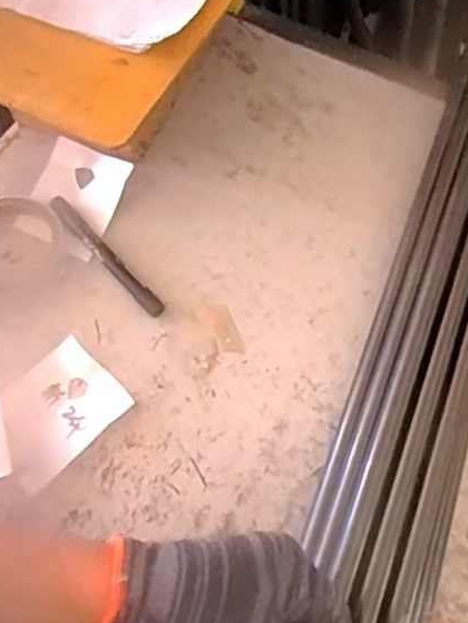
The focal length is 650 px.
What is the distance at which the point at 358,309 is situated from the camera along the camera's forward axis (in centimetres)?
52.3

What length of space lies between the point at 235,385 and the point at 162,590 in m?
0.205

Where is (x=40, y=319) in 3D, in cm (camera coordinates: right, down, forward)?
(-15.3, 0.5, 52.3)

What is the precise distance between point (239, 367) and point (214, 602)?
0.212m

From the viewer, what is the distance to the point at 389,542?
40.3 centimetres

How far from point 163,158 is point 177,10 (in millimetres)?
132

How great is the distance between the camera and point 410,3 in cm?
102.4

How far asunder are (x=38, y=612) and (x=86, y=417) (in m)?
0.183

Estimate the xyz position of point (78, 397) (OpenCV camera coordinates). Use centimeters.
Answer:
(-11.7, 6.3, 50.2)

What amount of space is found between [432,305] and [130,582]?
26.5 centimetres

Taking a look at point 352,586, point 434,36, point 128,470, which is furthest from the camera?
point 434,36

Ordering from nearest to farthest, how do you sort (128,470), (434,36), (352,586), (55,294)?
1. (352,586)
2. (128,470)
3. (55,294)
4. (434,36)

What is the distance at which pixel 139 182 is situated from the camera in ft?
1.882

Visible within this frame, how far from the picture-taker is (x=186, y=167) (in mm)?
577

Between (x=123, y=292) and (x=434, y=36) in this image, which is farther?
(x=434, y=36)

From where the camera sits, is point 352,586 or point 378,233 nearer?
point 352,586

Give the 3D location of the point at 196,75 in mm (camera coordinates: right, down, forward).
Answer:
(-36, -228, 610)

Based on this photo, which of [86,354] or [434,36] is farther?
[434,36]

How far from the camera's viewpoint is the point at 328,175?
1.875 feet

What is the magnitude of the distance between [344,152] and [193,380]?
0.248 metres

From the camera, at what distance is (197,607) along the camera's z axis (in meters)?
0.318

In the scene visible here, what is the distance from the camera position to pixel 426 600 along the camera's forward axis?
398 millimetres

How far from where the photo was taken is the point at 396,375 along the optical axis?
439mm
